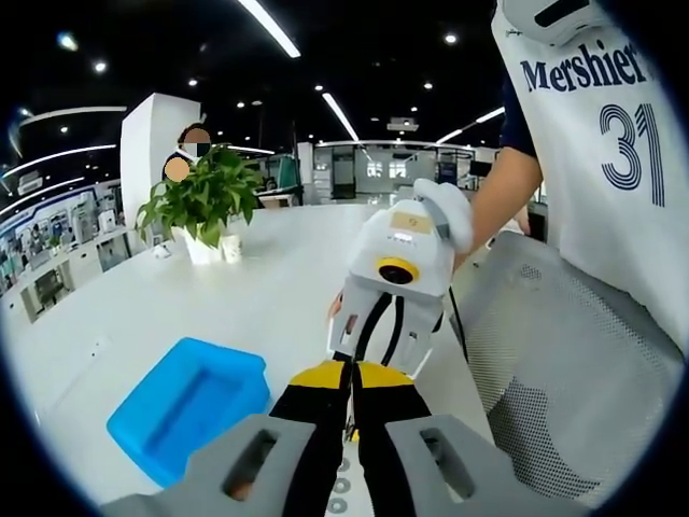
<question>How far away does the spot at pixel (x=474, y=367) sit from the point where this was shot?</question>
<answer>About 23.4 centimeters.</answer>
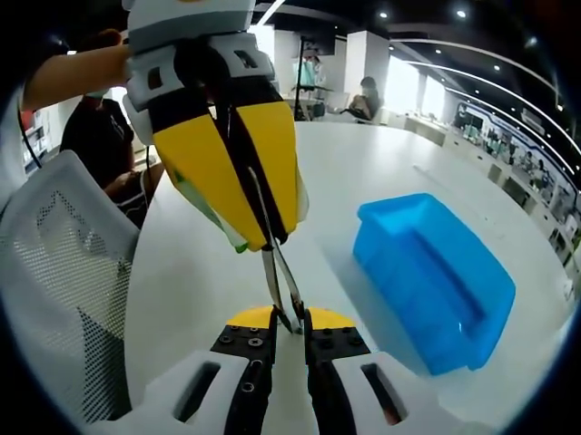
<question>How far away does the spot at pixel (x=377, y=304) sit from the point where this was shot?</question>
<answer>About 14.2 centimeters.</answer>
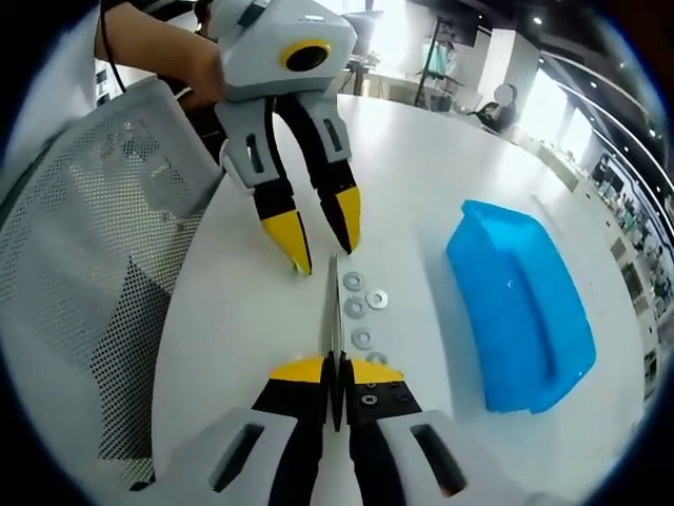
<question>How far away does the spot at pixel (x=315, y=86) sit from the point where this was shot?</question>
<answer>About 11.7 centimeters.</answer>
